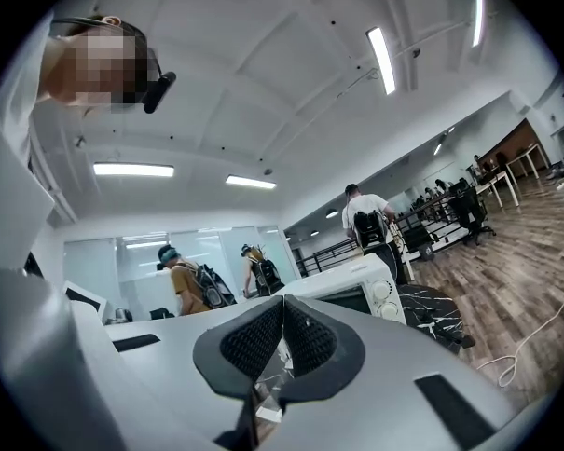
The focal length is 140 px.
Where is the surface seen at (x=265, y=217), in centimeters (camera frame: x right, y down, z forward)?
(-54.3, -25.9, 455.1)

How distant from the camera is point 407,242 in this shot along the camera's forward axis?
2.430m

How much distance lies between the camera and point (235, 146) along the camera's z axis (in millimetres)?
2822

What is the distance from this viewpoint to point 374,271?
29.1cm

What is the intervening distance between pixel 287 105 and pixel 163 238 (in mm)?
3752

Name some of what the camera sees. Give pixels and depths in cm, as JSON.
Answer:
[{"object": "oven", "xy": [370, 284], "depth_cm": 29.1}]

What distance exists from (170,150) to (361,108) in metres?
4.228

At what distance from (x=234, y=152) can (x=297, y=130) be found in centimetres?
153.7

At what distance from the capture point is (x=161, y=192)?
107.13 inches

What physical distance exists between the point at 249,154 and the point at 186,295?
3181 mm

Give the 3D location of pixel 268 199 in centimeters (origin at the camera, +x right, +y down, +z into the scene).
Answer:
(-42.8, -84.7, 459.4)

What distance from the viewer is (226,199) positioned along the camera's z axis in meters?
3.796

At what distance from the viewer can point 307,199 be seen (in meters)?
4.041

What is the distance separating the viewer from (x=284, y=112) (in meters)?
2.424

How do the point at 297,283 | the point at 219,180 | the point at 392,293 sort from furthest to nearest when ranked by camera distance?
1. the point at 219,180
2. the point at 297,283
3. the point at 392,293

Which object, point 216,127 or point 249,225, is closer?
point 216,127

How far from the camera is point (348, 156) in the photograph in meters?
3.106

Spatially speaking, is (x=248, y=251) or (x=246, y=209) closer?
(x=248, y=251)
